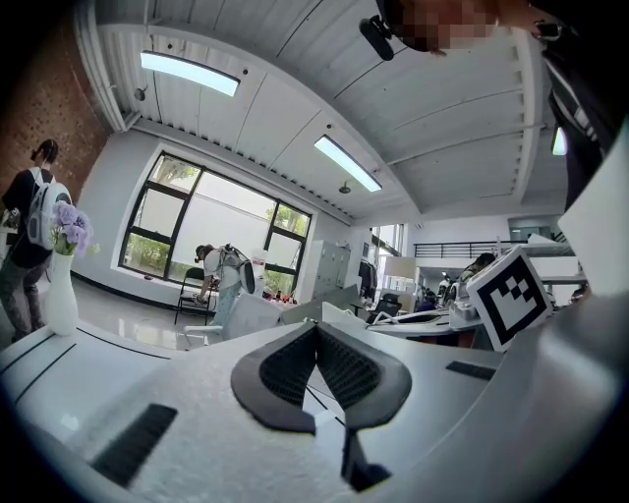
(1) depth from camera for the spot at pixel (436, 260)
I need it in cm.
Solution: 643.1 cm.
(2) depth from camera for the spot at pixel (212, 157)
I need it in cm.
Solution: 211.7 cm.
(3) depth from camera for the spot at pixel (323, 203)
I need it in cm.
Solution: 351.7 cm.
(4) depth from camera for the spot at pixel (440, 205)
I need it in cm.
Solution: 237.0 cm.
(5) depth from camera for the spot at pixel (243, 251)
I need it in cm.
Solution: 278.4 cm.
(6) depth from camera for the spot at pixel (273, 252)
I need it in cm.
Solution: 318.4 cm.
